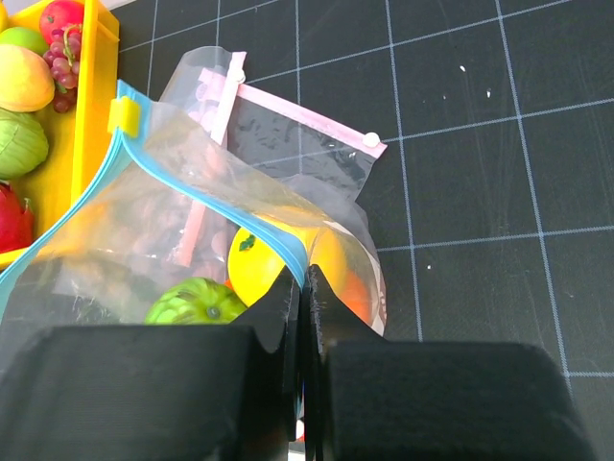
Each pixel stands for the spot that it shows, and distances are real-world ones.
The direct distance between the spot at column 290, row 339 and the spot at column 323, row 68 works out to 390 mm.
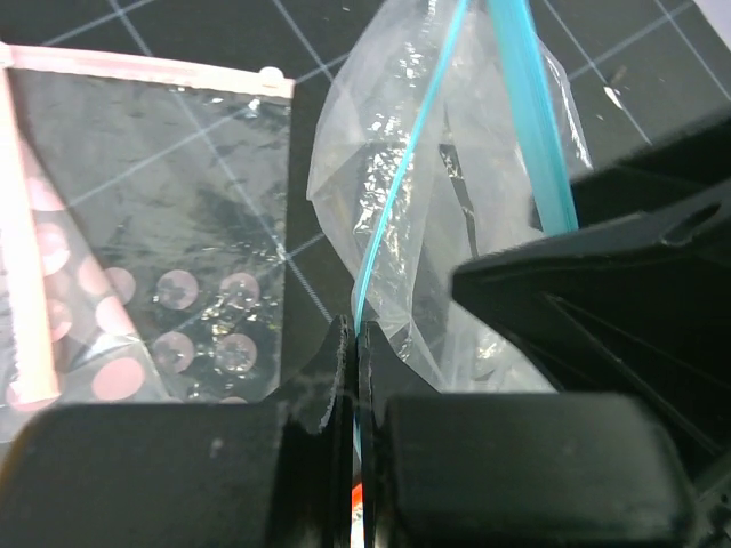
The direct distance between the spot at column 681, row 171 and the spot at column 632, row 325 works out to 58 mm.
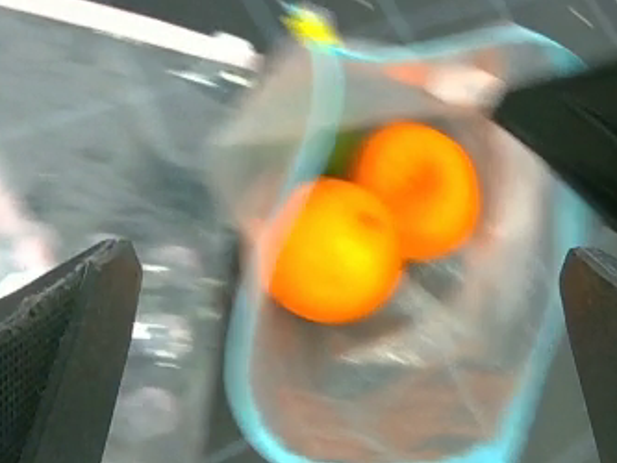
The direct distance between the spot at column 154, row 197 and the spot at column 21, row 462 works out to 342 mm.
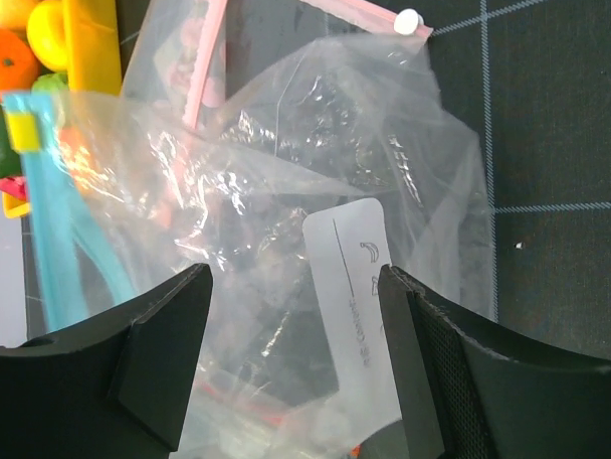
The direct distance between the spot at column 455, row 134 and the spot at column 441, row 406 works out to 180 mm.
